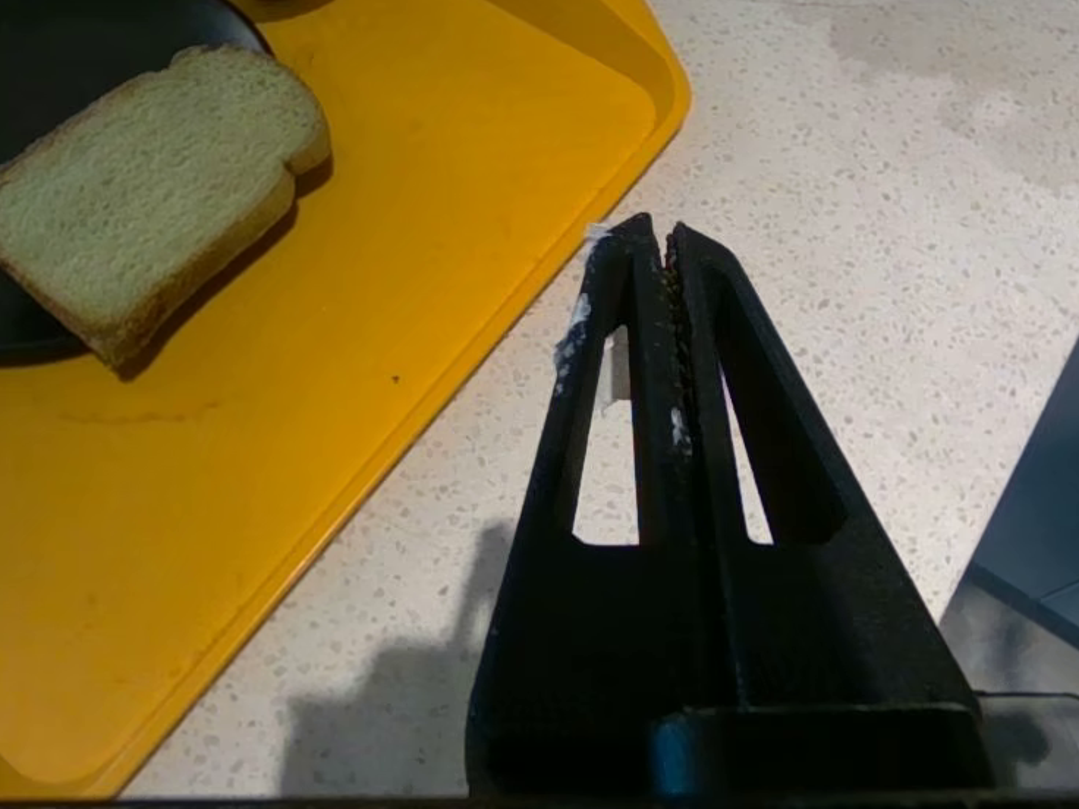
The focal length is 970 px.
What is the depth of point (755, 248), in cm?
40.7
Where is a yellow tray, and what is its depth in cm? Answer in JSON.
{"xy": [456, 122], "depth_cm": 43.6}
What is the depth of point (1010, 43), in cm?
46.6
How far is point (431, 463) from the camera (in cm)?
35.7
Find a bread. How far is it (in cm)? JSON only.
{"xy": [148, 186], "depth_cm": 37.2}
